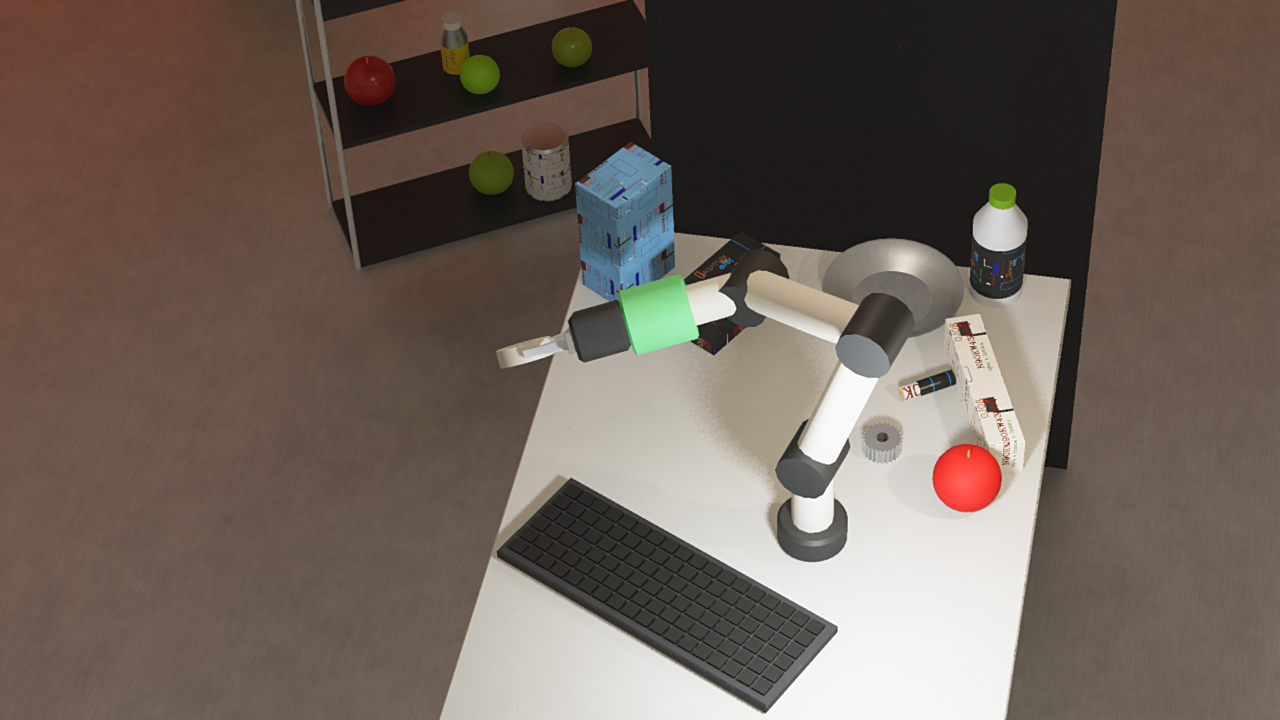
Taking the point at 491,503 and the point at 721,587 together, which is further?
the point at 491,503

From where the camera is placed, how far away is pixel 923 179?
3.76 m

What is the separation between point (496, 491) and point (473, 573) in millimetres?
154

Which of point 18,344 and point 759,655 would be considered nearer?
point 759,655

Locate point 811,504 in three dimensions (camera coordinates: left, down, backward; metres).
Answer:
(-0.182, 0.153, -3.014)

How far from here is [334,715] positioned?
12.669ft

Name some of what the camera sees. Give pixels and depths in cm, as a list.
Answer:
- box (625, 222): 324.7 cm

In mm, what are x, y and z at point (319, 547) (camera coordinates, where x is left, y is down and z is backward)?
(458, 268, -4066)

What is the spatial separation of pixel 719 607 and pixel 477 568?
1071 mm

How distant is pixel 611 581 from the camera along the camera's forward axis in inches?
119.49

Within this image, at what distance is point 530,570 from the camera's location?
10.025 ft

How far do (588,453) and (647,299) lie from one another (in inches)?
8.65

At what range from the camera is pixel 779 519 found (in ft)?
10.05

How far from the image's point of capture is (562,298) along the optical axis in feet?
14.41

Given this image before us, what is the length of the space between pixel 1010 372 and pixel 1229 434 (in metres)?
1.01

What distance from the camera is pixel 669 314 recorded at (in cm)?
305.5

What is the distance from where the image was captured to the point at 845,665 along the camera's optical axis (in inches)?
116.84

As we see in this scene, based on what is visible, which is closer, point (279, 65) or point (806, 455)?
point (806, 455)
